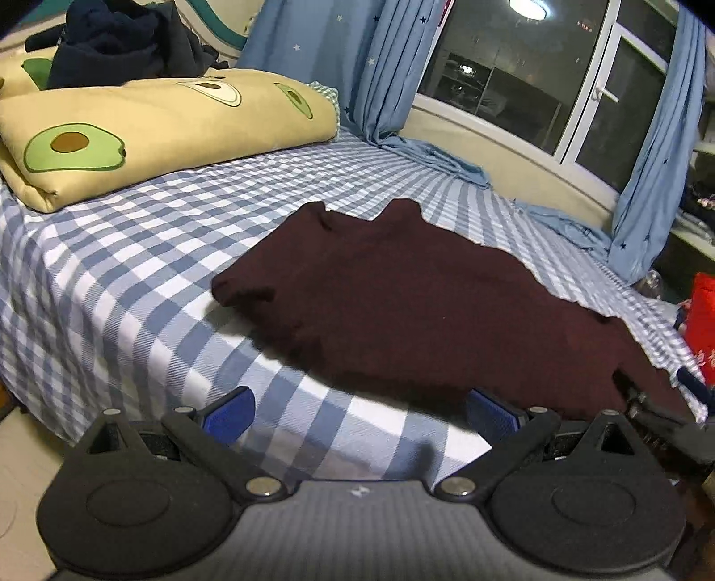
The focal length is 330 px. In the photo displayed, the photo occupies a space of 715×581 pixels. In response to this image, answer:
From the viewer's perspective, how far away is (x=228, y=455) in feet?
0.230

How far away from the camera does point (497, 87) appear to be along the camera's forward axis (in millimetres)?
1305

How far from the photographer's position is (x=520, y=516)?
4.7 centimetres

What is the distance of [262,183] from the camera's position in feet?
1.482

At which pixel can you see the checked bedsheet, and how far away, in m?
(133,268), 0.207 m

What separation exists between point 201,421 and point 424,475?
12.4 centimetres

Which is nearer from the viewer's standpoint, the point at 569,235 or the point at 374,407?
the point at 374,407

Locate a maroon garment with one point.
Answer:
[401, 304]

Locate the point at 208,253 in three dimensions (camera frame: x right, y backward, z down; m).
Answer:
(-0.131, -0.257, -0.048)

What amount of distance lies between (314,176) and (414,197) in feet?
0.788

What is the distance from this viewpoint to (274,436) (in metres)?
0.171

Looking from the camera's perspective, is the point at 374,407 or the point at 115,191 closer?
the point at 374,407

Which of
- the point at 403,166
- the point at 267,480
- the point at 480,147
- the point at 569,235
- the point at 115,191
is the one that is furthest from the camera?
the point at 480,147

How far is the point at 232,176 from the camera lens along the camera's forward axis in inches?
17.57

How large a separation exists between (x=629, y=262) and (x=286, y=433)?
155.3cm

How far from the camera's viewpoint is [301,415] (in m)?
0.173

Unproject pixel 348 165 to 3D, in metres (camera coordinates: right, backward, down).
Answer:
(-0.033, -0.763, -0.356)

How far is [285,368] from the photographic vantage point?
0.188 meters

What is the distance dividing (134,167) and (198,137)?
0.131 meters
